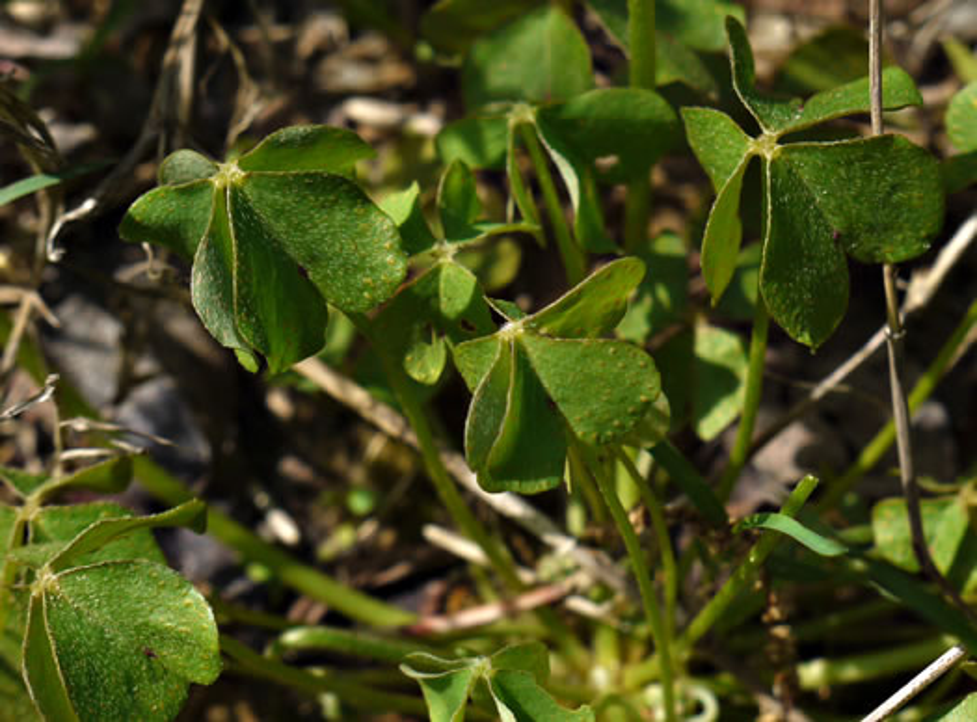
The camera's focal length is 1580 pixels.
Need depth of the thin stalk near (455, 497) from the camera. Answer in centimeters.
11.8 centimeters

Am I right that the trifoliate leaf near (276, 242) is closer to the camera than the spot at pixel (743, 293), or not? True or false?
true

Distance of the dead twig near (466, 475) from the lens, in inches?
5.2 inches

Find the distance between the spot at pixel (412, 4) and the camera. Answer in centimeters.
16.4 centimeters

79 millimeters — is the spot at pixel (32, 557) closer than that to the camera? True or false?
false

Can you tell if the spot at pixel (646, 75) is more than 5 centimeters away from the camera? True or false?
true

